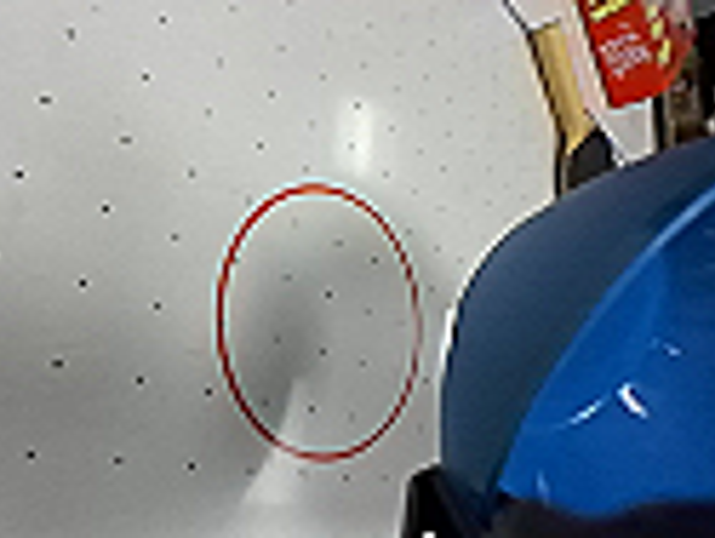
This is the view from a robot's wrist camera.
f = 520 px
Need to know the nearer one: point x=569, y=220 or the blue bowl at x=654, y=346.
Closer: point x=569, y=220
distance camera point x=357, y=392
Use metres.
That's 0.236 metres.
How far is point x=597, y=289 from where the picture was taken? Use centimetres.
7.8 centimetres.
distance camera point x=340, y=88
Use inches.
Close to 9.9 inches.
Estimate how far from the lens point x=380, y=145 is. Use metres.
Estimated at 0.268 metres.
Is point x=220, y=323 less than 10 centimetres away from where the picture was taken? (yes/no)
No
